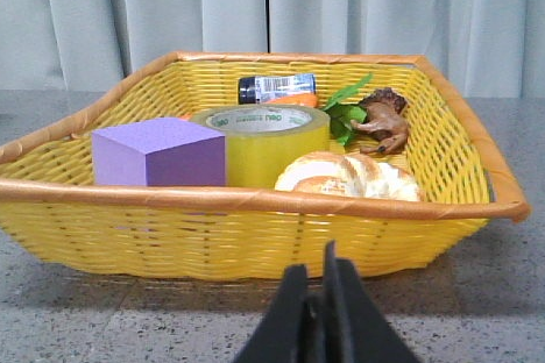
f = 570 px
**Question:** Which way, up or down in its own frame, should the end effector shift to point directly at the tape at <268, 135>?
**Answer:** down

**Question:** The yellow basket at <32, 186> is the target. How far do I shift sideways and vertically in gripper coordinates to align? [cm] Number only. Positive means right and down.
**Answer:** [-13.4, 4.0]

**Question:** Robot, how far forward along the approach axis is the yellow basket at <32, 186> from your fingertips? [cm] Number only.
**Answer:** 14.8

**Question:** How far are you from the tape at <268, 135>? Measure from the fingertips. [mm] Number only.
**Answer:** 285

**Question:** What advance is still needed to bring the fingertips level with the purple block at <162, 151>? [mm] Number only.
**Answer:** 208

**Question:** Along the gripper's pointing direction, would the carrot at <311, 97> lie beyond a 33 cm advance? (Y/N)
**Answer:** Y

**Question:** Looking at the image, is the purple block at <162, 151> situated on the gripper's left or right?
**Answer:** left

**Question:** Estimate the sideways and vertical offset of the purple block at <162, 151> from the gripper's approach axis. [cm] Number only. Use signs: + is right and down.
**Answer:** [-8.8, 4.5]

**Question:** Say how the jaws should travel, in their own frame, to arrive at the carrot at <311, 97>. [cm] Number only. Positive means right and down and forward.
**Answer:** [-0.4, 7.2, 42.7]

